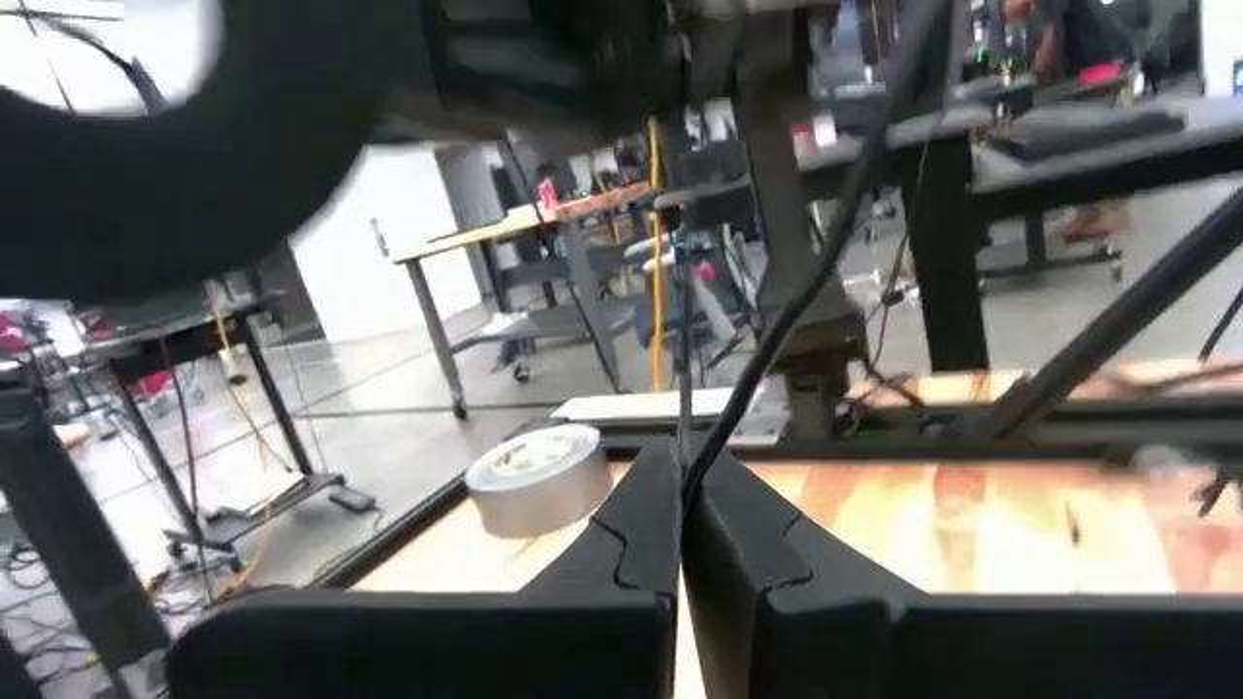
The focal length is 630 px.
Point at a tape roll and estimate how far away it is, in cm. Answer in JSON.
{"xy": [540, 478], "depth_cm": 58.4}
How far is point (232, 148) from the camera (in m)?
0.082
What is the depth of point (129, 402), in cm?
246.9
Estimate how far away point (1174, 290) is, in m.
0.407
